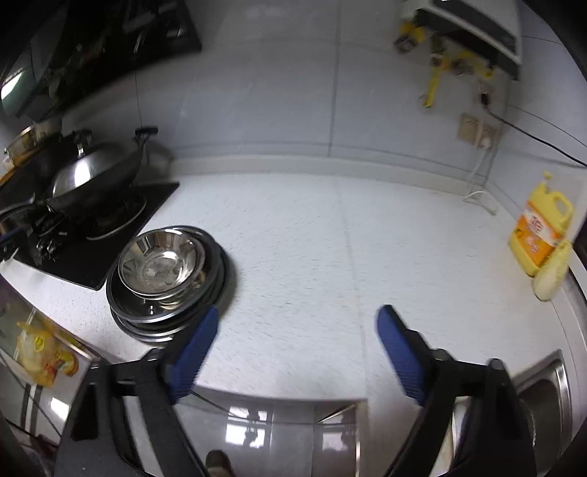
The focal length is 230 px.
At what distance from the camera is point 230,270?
0.345 metres

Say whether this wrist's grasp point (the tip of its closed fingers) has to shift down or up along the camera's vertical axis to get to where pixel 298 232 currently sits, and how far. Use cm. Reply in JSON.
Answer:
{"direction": "up", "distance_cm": 6.3}

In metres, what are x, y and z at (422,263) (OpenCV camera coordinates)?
(0.236, 0.030, 0.369)

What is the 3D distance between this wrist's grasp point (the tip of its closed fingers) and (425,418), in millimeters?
94

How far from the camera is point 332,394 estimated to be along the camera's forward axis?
8.41 inches

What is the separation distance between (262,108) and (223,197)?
0.261 m

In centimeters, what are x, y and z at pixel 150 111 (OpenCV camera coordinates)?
(-43.8, -41.5, 49.6)

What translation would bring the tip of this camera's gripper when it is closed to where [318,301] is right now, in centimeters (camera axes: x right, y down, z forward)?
(3.2, 4.0, 18.1)

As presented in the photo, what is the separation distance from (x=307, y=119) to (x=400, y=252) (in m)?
0.405

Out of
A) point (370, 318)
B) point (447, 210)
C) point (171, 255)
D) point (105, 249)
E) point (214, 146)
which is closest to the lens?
point (370, 318)

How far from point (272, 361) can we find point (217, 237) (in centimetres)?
25.1

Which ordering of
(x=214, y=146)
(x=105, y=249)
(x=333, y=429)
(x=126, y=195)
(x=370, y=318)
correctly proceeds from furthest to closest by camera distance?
(x=214, y=146), (x=126, y=195), (x=105, y=249), (x=370, y=318), (x=333, y=429)

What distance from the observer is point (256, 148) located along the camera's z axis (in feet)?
1.928

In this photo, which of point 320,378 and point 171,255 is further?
point 171,255

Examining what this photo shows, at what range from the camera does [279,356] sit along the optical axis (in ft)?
0.816

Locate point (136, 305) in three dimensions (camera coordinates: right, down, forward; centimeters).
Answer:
(-21.0, 7.7, 24.1)

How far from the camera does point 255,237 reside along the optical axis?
408mm

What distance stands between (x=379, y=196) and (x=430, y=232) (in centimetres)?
16.6

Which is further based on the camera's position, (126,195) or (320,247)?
(126,195)

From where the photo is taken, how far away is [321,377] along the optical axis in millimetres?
229

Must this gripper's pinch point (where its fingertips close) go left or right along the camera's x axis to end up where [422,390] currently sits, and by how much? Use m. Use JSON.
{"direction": "right", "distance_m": 0.048}

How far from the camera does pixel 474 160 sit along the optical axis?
52.9cm

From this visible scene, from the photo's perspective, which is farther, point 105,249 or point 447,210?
point 447,210

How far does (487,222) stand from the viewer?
495mm

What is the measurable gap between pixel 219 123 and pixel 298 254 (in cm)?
44.5

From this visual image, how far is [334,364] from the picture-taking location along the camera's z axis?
0.242m

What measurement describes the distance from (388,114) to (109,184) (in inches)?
27.44
